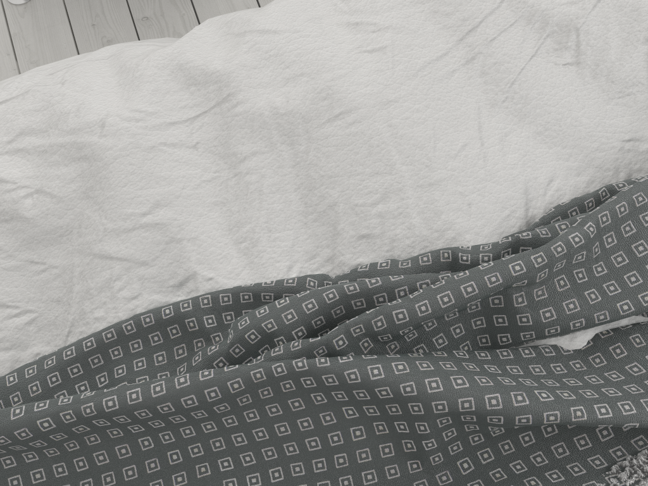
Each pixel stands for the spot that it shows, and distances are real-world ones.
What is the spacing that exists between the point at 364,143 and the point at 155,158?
9.5 inches

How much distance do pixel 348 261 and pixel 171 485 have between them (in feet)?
0.93

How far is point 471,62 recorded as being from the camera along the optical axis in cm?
66

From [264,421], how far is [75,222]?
328 millimetres

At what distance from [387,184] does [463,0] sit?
256 millimetres

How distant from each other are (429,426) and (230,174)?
354mm

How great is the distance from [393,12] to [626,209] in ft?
1.16

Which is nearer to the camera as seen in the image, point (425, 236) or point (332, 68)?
point (425, 236)

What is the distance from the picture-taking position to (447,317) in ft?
1.79

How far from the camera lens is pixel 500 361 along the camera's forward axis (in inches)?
20.9

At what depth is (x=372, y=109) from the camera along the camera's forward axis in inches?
25.0

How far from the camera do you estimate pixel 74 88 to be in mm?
718

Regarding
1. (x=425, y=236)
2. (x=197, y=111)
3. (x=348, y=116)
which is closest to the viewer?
(x=425, y=236)

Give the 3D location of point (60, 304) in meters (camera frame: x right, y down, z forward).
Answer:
(-0.30, 0.07, 0.64)

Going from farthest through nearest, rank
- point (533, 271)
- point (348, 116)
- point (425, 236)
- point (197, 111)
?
point (197, 111)
point (348, 116)
point (425, 236)
point (533, 271)

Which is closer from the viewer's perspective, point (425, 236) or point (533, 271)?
point (533, 271)

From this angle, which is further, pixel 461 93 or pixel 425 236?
pixel 461 93

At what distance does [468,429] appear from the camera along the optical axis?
20.3 inches

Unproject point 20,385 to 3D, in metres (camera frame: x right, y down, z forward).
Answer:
(-0.32, 0.15, 0.58)

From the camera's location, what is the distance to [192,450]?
0.55 meters

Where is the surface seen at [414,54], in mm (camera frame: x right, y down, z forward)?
(106, -221, 658)

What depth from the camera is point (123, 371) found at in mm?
588

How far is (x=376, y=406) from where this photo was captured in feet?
1.67
